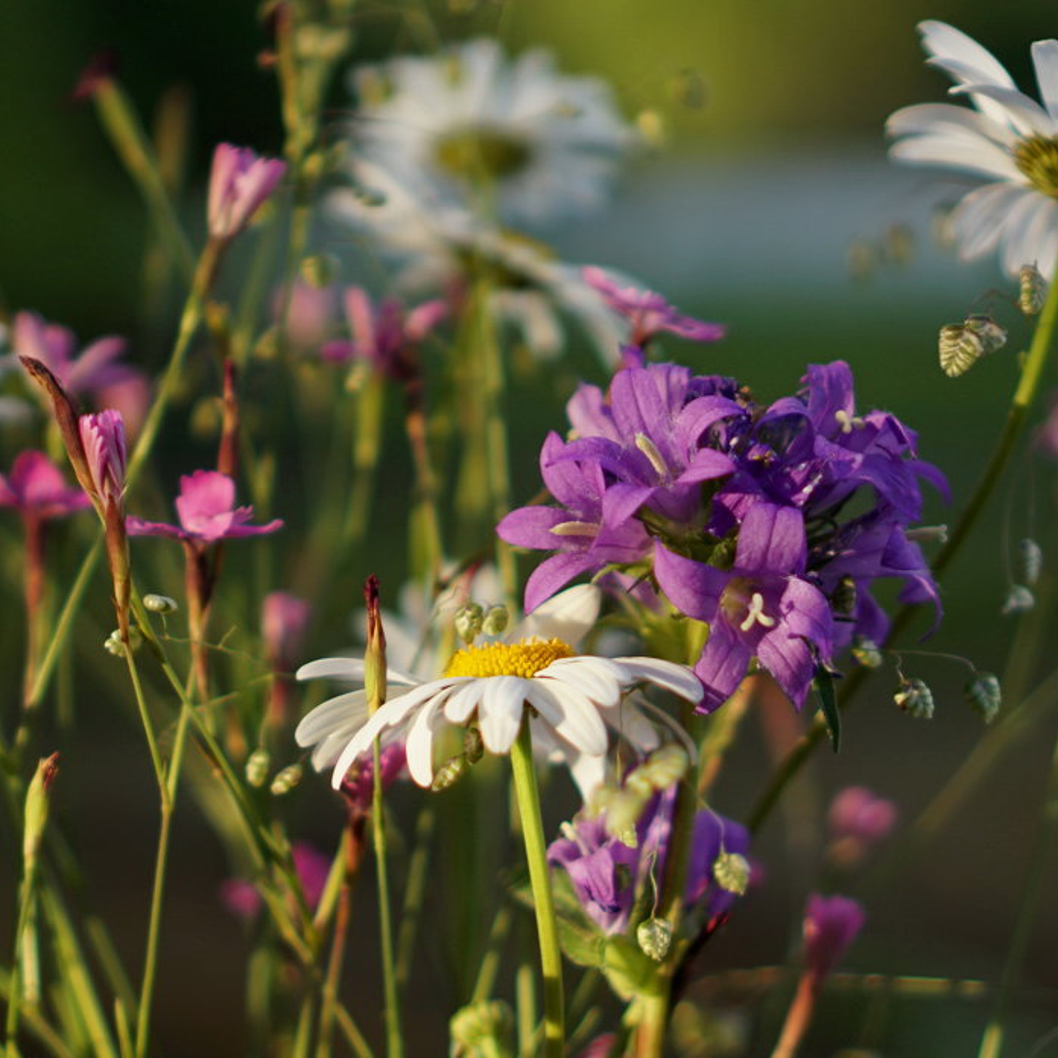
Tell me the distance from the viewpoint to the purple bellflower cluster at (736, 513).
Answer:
Depth: 236 mm.
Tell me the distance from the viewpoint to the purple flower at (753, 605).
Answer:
Depth: 233 mm.
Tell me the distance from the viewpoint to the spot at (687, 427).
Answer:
Depth: 238 mm.
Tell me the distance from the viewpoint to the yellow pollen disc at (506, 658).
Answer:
Depth: 250 mm.
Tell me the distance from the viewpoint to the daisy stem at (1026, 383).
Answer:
Depth: 255 mm.
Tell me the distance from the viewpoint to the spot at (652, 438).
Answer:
Depth: 244 mm.
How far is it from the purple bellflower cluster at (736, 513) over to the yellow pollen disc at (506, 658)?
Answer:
I'd say 32 mm.
